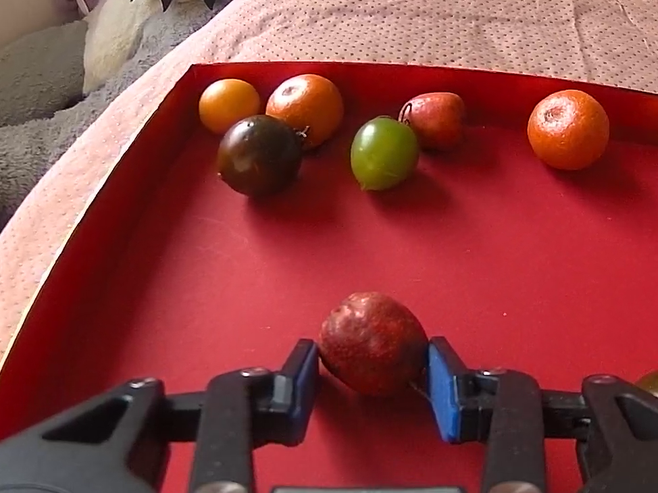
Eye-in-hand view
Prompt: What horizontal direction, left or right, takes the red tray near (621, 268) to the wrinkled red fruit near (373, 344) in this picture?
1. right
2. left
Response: 2. left

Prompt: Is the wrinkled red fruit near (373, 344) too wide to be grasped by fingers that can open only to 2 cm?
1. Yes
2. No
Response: 1. Yes

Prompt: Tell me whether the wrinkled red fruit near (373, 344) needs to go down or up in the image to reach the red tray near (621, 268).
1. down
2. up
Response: 2. up

